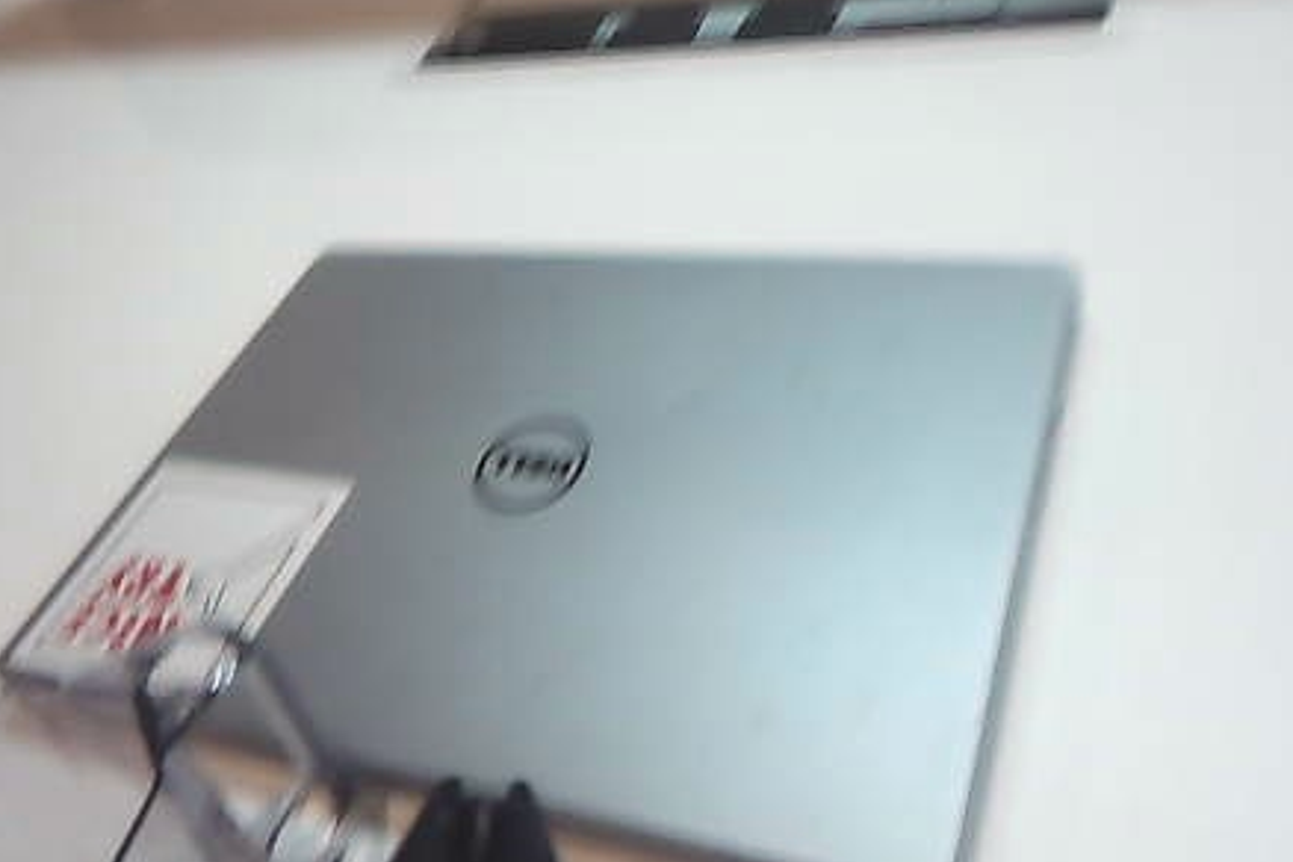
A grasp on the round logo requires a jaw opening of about 4.1 cm.
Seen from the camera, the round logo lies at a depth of 45.3 cm.
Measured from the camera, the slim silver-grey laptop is 40.3 cm away.
